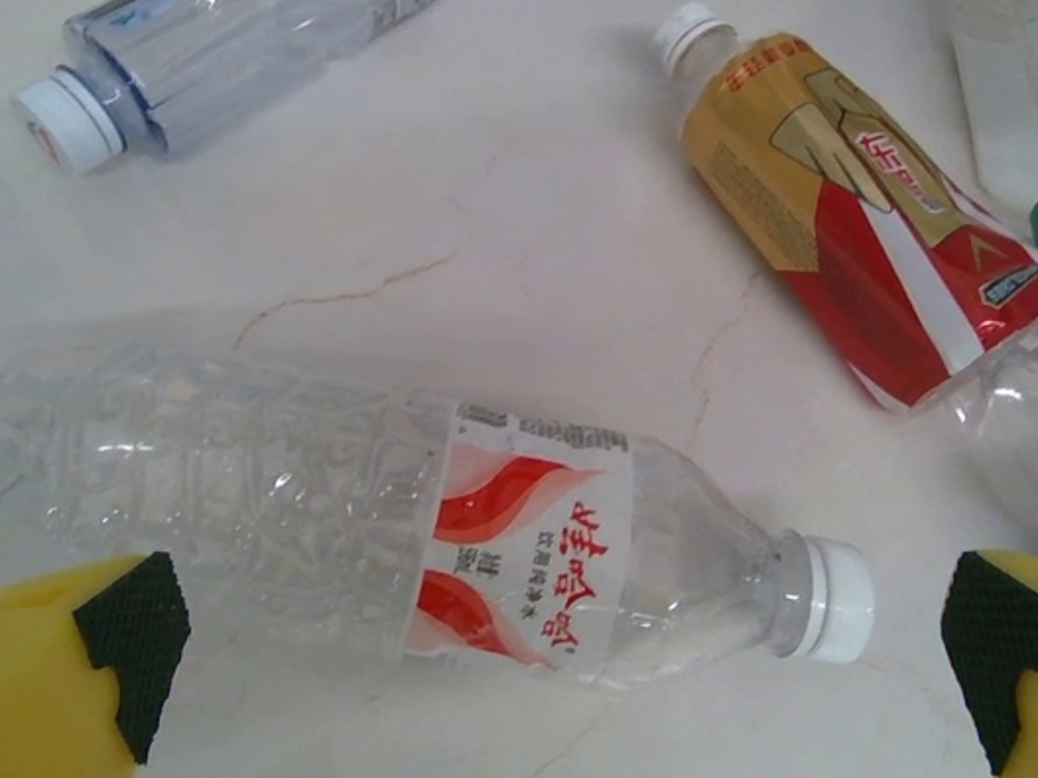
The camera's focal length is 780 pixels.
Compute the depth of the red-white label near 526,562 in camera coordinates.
6.9 in
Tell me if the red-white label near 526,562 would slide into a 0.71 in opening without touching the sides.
No
